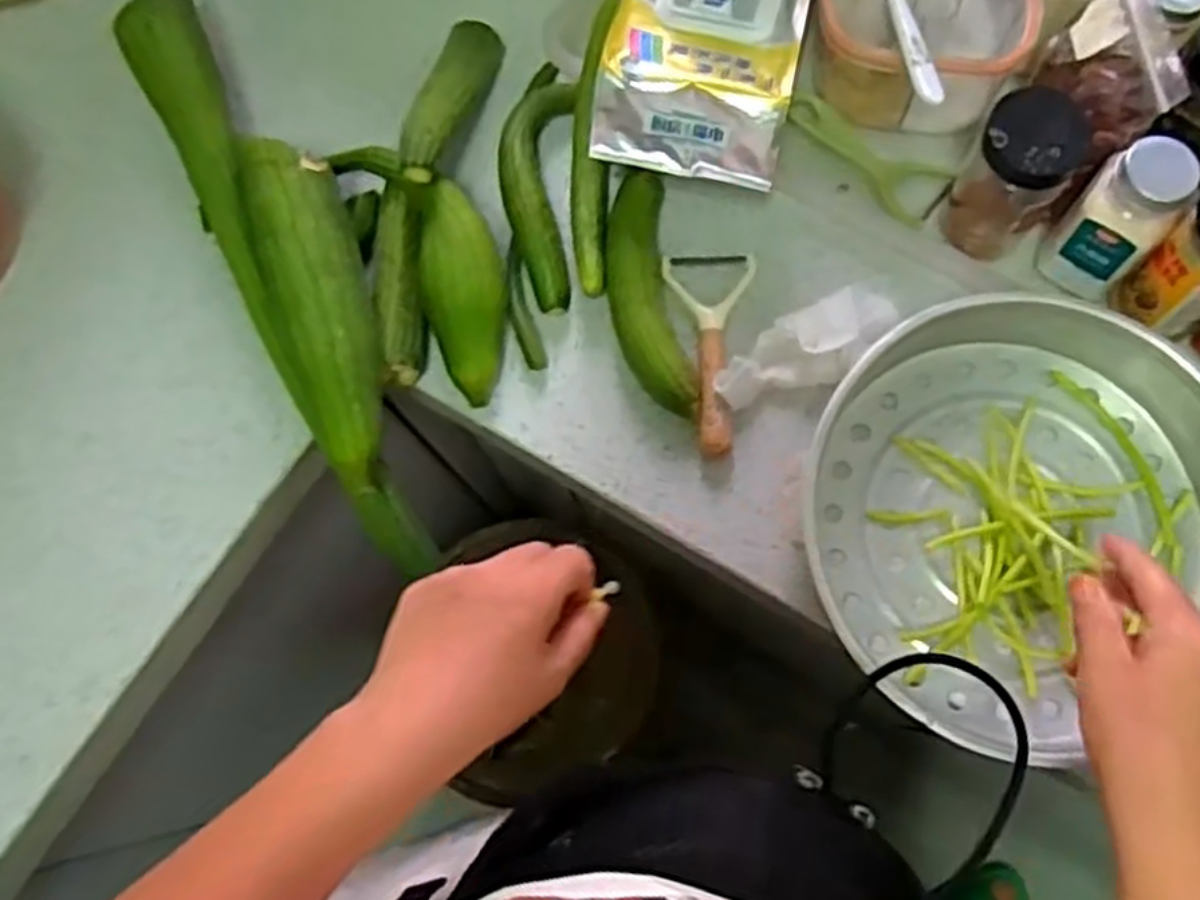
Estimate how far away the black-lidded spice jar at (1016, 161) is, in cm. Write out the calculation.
Endpoints: (1060, 91), (974, 259)
Physical size ~ 11.5 cm
Apparent size = sqrt((1060 - 974)**2 + (259 - 91)**2) = 189 px
Focal length ~ 960 px
Depth = focal length * physical size / apparent size = 960 * 11.5 / 189 = 58.4 cm
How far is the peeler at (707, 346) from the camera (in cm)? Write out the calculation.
Endpoints: (749, 256), (705, 460)
Physical size ~ 13.1 cm
Apparent size = sqrt((749 - 705)**2 + (460 - 256)**2) = 209 px
Depth = focal length * physical size / apparent size = 960 * 13.1 / 209 = 60.2 cm
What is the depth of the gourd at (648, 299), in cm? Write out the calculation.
Endpoints: (632, 169), (676, 414)
Physical size ~ 15.9 cm
Apparent size = sqrt((676 - 632)**2 + (414 - 169)**2) = 249 px
Depth = focal length * physical size / apparent size = 960 * 15.9 / 249 = 61.3 cm
